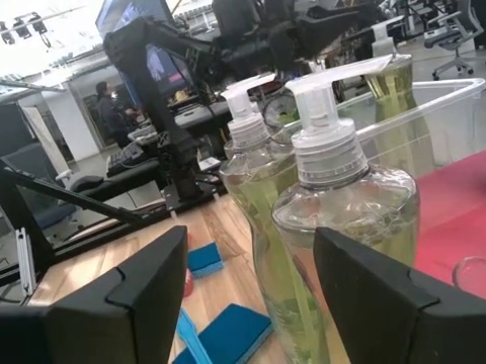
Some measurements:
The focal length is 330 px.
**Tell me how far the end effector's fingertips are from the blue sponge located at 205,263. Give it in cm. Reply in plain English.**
44.0 cm, roughly.

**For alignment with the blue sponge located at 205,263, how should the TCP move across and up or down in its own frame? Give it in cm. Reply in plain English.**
To line the gripper up with the blue sponge located at 205,263 in its own frame, it should move 3.9 cm to the left and 25.4 cm down.

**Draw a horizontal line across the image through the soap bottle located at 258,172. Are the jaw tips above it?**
No.

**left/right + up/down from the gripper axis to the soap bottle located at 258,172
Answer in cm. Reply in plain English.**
Shift 1.5 cm to the right and 2.0 cm down.

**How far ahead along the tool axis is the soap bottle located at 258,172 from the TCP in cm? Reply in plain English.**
12.7 cm in the pointing direction.

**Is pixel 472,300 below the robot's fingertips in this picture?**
Yes.

